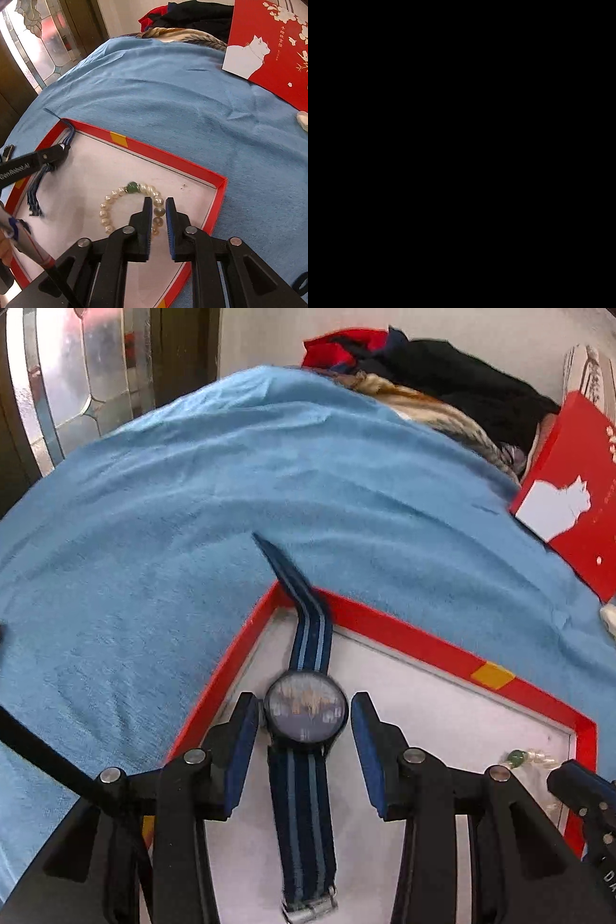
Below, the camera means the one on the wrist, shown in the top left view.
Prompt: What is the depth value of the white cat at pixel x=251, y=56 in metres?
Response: 0.207 m

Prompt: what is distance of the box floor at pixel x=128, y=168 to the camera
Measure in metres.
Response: 0.168 m

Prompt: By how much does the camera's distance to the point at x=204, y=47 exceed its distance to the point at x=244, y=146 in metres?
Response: 0.143 m

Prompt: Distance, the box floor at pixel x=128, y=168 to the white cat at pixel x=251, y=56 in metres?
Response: 0.333 m

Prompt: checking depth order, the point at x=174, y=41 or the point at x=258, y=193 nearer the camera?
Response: The point at x=258, y=193

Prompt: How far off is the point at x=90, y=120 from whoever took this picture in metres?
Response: 0.231 m

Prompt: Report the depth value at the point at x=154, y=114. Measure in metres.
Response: 0.210 m

